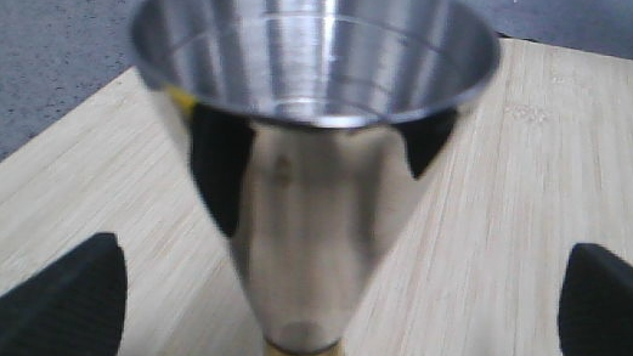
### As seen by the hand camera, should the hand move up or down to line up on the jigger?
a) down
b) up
b) up

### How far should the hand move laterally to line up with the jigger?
0.5 cm left

